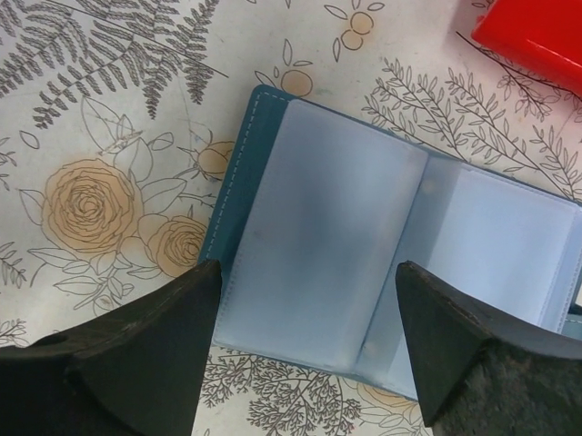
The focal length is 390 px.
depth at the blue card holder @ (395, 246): 15.7 centimetres
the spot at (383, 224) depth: 15.5 centimetres
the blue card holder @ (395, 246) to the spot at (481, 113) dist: 6.9 centimetres
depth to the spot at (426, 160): 15.7 centimetres
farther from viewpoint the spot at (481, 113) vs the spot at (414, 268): The spot at (481, 113)
